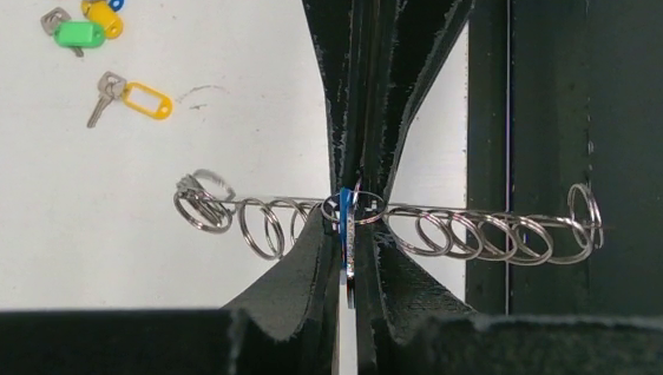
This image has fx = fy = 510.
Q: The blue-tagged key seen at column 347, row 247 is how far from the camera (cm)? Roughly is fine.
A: 11
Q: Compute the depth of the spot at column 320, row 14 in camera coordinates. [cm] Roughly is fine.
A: 12
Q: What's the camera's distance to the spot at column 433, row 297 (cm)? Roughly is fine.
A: 8
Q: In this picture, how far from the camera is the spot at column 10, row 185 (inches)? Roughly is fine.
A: 19
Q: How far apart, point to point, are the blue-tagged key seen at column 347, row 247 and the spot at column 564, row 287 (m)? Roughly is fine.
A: 0.36
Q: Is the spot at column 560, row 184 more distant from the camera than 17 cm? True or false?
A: true
